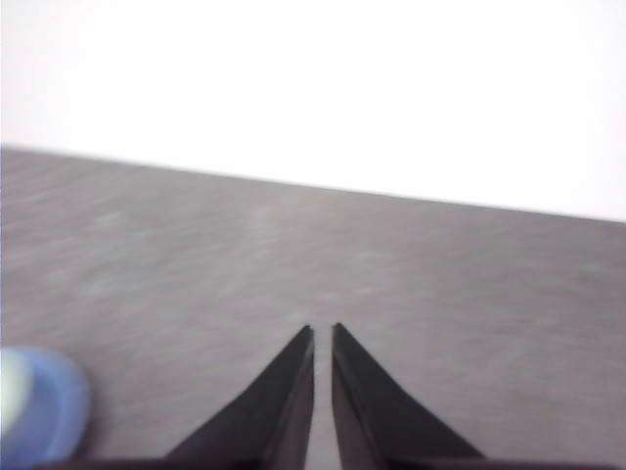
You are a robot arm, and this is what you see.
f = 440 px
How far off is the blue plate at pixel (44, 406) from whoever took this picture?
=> 36.3cm
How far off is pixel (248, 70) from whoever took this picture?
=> 71.6cm
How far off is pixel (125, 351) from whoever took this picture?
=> 44.7cm
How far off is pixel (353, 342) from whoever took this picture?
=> 10.9cm
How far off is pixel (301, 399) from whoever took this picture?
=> 9.5cm
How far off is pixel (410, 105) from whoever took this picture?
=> 68.9cm
